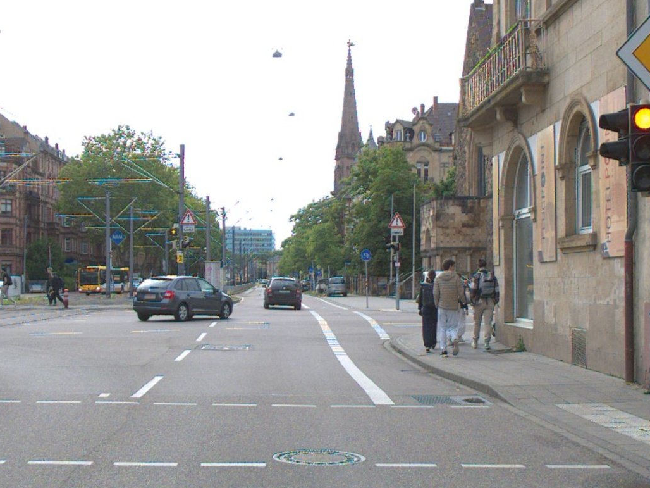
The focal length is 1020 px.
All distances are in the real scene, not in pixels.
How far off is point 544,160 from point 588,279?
3.05 m

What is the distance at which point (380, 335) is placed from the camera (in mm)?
27414

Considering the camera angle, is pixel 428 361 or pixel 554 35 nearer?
pixel 554 35

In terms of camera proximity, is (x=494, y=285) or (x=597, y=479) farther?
(x=494, y=285)

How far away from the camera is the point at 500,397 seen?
13.1 m

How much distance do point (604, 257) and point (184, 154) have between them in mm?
37085

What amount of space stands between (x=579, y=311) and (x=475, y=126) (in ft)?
24.5

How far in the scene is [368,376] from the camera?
16.3 metres

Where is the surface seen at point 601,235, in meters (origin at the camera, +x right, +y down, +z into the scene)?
(4.05, -0.11, 15.12)

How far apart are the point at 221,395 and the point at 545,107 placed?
838 centimetres

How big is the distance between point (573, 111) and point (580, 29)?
1.22 m

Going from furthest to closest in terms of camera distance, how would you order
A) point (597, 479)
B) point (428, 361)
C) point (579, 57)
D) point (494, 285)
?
point (494, 285)
point (428, 361)
point (579, 57)
point (597, 479)

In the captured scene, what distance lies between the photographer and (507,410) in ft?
38.7

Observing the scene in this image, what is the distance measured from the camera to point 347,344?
946 inches

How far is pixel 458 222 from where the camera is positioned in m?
72.6

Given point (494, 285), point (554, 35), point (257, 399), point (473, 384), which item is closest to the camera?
point (257, 399)

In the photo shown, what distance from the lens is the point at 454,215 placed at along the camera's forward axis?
72.6 meters

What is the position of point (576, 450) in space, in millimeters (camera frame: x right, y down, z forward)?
(2188, 1712, 8899)

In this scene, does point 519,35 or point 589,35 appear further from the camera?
point 519,35

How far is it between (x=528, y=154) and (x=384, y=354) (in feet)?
16.8

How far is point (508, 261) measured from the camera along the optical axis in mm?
21236

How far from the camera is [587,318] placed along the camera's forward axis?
52.0ft

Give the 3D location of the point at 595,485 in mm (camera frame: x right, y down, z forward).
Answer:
(1972, 1680, 7479)
